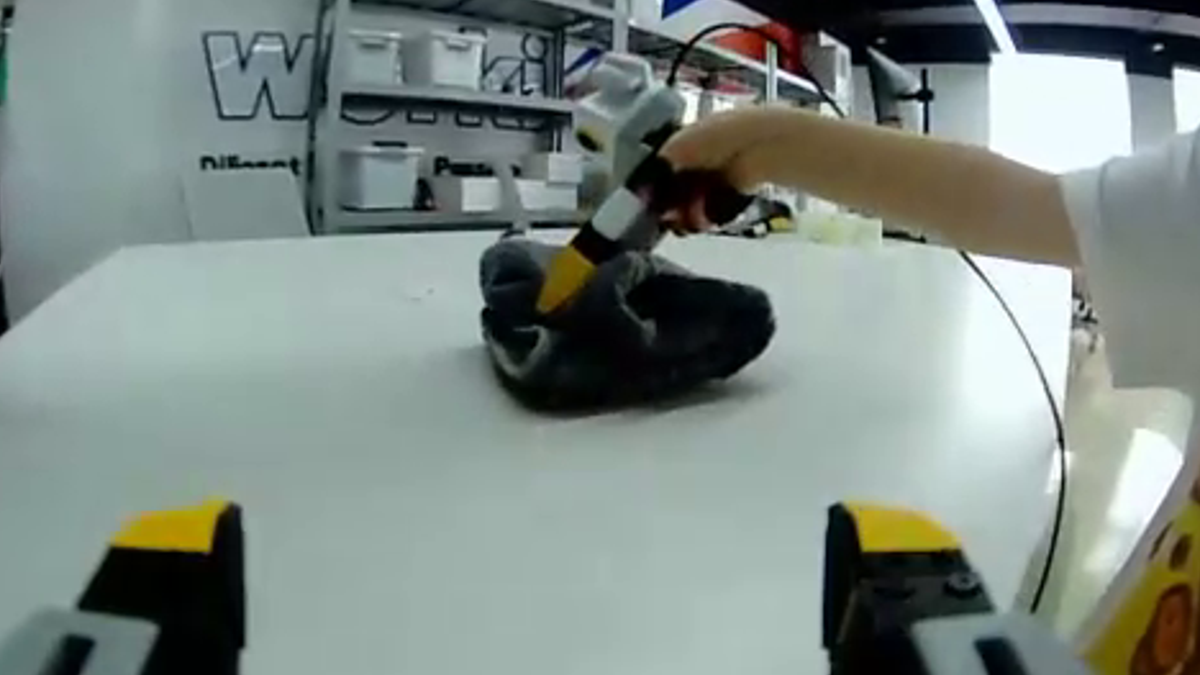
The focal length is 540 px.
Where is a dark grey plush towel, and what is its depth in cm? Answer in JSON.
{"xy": [655, 329], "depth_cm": 34.0}
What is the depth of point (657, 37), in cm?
334.6
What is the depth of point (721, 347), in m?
0.353
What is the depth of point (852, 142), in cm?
35.0
